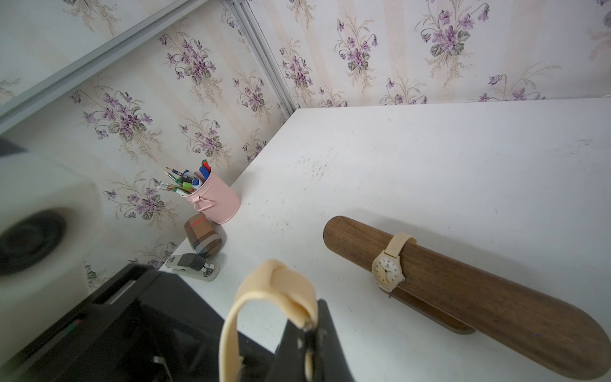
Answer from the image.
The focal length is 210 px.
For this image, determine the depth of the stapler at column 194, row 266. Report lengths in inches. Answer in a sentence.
Looking through the camera, the stapler at column 194, row 266 is about 17.2 in away.
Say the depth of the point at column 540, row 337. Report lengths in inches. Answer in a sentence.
From where the picture was taken, the point at column 540, row 337 is about 6.5 in away.
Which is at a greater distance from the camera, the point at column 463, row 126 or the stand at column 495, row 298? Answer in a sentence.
Between the point at column 463, row 126 and the stand at column 495, row 298, the greater distance from the camera belongs to the point at column 463, row 126.
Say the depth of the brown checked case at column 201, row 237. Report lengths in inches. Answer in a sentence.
From the lens, the brown checked case at column 201, row 237 is about 19.9 in away.
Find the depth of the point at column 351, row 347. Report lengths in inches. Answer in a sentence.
Along the camera's viewing axis, the point at column 351, row 347 is 11.2 in out.
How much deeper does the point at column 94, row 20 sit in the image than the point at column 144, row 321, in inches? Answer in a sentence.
Along the optical axis, the point at column 94, row 20 lies beyond the point at column 144, row 321 by 13.7 in.
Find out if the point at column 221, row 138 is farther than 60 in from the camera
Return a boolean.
False
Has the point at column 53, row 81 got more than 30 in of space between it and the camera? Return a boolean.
False
